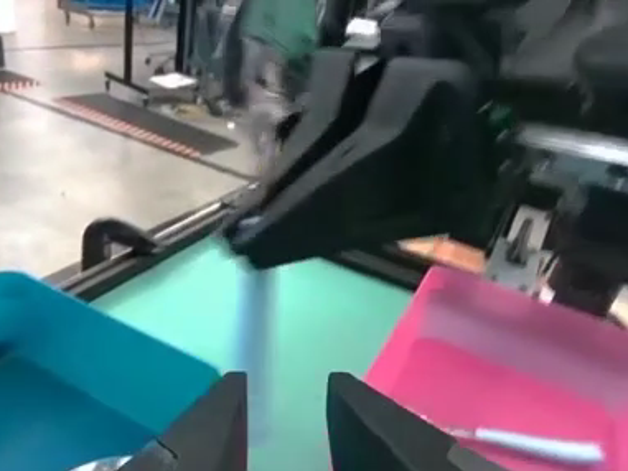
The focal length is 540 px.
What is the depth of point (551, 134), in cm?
15.0
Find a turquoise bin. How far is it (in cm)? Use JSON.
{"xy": [2, 387], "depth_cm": 36.2}
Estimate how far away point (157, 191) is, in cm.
282.7
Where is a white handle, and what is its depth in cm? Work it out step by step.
Location: (571, 452)
Endpoints: (477, 439), (603, 456)
Size in pixels = sqrt((603 - 477)^2 + (456 - 439)^2) = 127 px
True size: about 8.7 cm
Depth = focal length * true size / size in pixels = 540 * 8.7 / 127 = 37.0 cm
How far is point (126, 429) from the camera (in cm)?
35.1
